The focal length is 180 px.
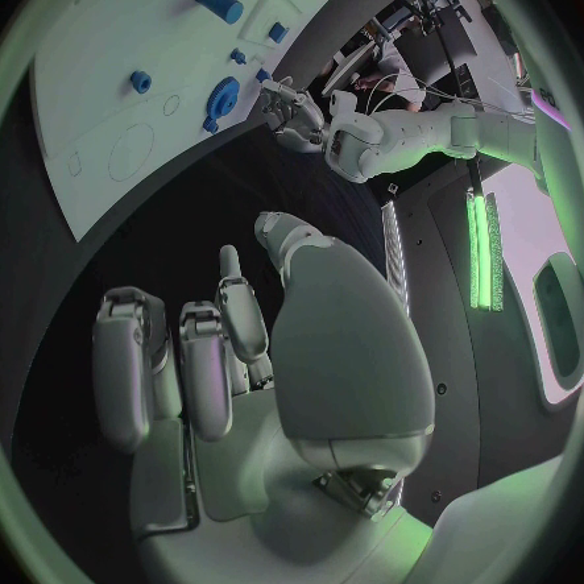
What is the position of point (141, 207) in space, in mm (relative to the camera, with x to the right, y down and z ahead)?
(-249, -112, 217)

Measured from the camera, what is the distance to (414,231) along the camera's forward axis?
207.5 cm

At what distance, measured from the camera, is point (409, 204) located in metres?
2.350

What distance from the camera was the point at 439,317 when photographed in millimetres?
1410

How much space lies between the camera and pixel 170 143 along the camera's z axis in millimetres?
174

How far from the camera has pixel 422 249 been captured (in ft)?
6.133

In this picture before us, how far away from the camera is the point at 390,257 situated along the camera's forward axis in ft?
7.203

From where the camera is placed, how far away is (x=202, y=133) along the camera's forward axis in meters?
0.230

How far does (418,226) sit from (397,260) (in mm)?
549

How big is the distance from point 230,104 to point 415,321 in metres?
1.959

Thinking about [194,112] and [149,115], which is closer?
[149,115]

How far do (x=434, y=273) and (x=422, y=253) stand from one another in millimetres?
308

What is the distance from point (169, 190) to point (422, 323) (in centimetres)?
202.9

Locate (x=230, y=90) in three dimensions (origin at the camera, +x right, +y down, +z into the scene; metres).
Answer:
(-0.085, -0.232, 0.180)

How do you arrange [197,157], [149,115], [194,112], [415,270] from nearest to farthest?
1. [149,115]
2. [194,112]
3. [197,157]
4. [415,270]

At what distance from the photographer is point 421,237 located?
1957 mm

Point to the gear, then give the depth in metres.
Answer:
(222, 98), 0.182 metres

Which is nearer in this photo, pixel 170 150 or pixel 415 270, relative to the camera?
pixel 170 150
